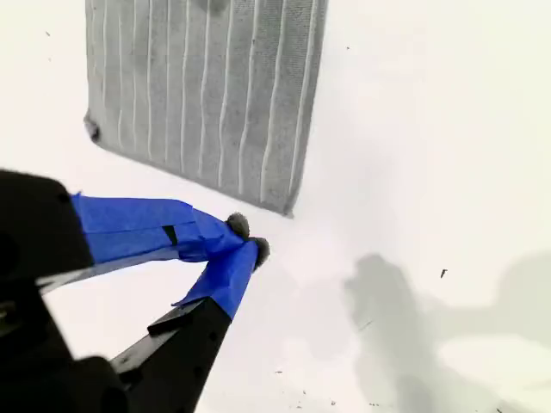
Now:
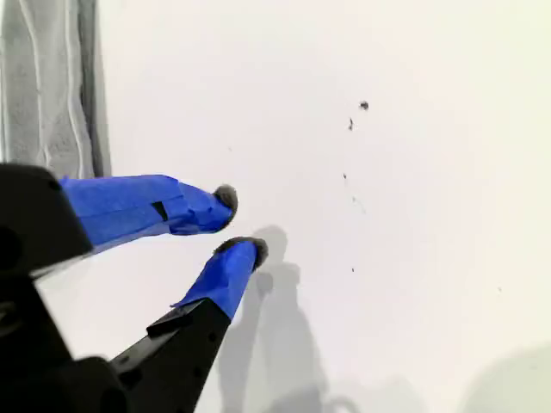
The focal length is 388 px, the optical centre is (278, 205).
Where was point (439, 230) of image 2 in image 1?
out of view
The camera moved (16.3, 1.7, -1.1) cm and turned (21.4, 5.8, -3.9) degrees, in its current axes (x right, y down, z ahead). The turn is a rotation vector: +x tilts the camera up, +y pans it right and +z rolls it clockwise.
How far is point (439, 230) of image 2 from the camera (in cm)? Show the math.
In image 1: out of view, so can't triangulate
Estimated depth ≈ 13.7 cm
